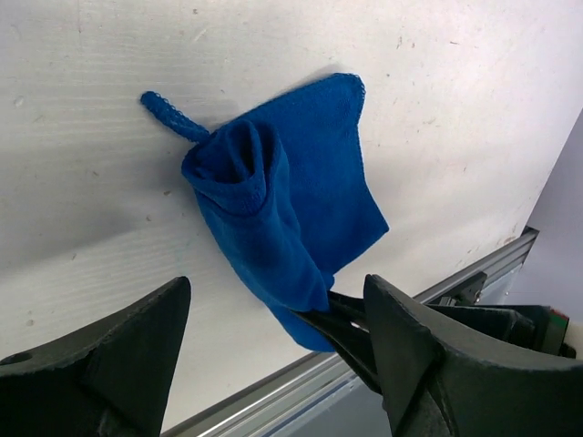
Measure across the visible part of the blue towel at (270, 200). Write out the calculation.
Real size ~ 13.9 cm
Edges: (255, 109), (294, 338)
Apparent size = sqrt((294 - 255)**2 + (338 - 109)**2) = 232 px
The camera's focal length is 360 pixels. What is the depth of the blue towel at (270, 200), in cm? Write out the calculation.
Depth = focal length * real size / apparent size = 360 * 13.9 / 232 = 21.6 cm
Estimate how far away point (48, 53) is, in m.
0.122
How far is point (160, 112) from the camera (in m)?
0.153
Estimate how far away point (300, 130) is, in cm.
20.1
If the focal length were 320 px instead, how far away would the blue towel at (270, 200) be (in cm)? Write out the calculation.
Depth = focal length * real size / apparent size = 320 * 13.9 / 232 = 19.2 cm
